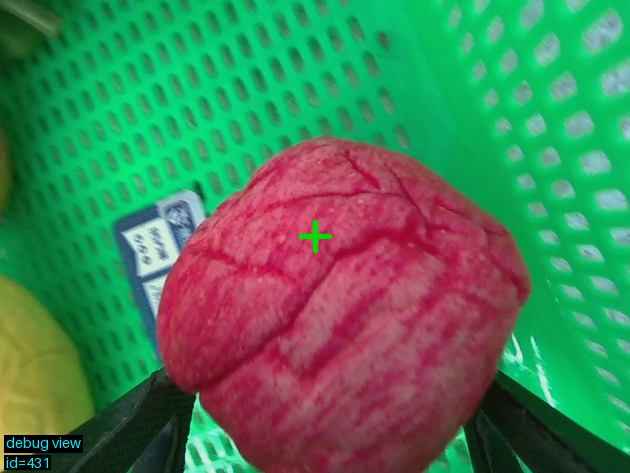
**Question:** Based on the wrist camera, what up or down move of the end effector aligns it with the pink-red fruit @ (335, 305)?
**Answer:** 3.5 cm up

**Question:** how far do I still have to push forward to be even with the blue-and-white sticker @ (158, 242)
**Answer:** 4.7 cm

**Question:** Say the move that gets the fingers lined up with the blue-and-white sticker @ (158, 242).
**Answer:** 5.8 cm left, 1.4 cm up

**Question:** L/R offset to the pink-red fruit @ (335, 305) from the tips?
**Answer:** 0.1 cm right

